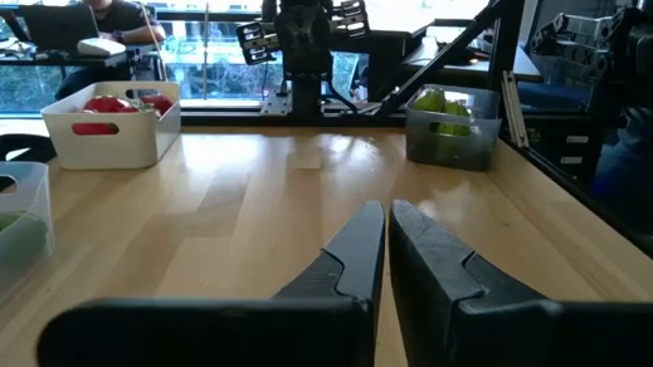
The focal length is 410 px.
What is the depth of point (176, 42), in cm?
337.5
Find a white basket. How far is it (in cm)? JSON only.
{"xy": [130, 148], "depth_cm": 55.6}
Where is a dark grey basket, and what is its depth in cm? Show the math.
Pixel: (461, 152)
Opposite edges: (406, 122), (497, 132)
Apparent span = √((497 − 406)² + (132 − 122)²) = 92 px
Actual span ≈ 13.0 cm
Depth = focal length × actual span / apparent span = 410 × 13.0 / 92 = 57.9 cm
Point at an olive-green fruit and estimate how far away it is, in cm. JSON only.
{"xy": [429, 102], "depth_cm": 65.7}
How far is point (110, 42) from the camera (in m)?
2.107
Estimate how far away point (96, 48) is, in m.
1.960
